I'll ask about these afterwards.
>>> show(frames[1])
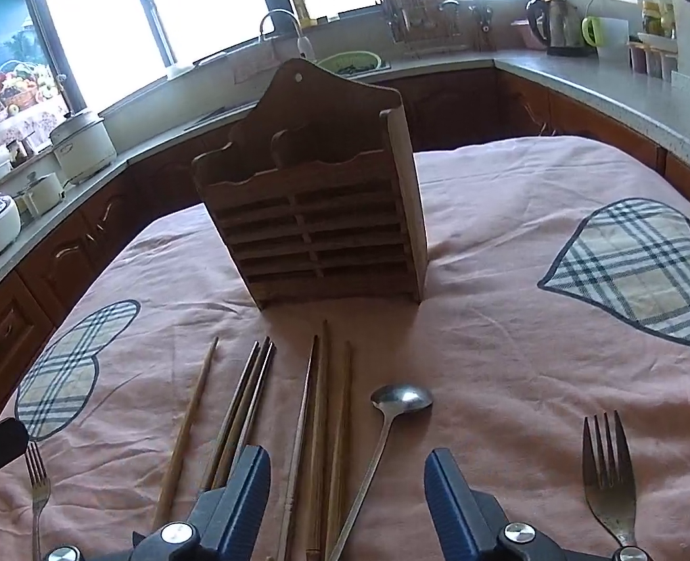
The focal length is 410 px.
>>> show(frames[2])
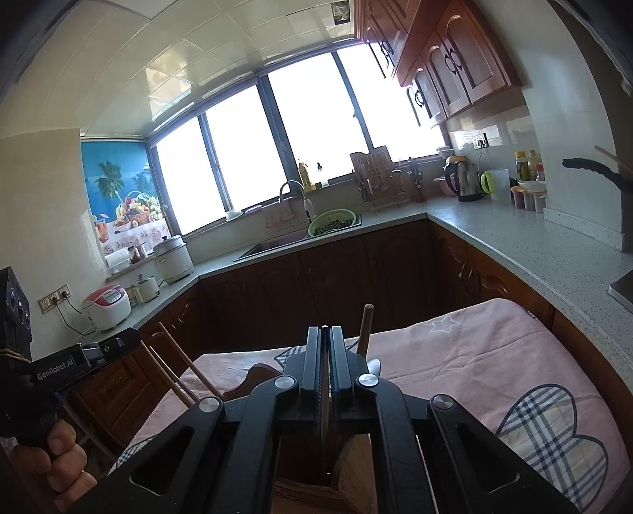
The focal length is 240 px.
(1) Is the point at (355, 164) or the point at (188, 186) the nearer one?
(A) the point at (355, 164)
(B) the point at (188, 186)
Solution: A
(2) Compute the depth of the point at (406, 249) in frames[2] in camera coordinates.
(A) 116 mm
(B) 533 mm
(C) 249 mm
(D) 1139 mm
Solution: D
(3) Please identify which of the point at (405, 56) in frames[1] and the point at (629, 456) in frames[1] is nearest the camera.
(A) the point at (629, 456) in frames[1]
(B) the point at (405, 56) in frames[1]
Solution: A
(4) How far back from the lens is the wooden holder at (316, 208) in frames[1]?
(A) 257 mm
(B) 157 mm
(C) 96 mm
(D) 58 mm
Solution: A
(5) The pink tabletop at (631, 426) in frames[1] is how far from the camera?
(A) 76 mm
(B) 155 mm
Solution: B
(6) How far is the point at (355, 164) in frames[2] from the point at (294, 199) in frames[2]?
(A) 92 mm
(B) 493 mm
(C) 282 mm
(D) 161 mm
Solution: B
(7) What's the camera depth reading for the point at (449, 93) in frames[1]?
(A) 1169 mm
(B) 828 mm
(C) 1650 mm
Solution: A
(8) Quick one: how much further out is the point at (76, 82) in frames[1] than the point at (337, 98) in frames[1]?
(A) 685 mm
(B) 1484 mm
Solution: B
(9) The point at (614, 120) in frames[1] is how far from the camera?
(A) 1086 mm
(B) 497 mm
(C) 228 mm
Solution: B
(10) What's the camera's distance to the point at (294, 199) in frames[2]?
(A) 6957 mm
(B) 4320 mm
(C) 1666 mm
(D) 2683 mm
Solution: C
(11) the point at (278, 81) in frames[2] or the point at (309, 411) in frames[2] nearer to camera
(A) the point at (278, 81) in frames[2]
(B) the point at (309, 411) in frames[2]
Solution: B
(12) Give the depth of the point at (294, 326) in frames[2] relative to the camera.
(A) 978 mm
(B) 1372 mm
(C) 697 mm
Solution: B
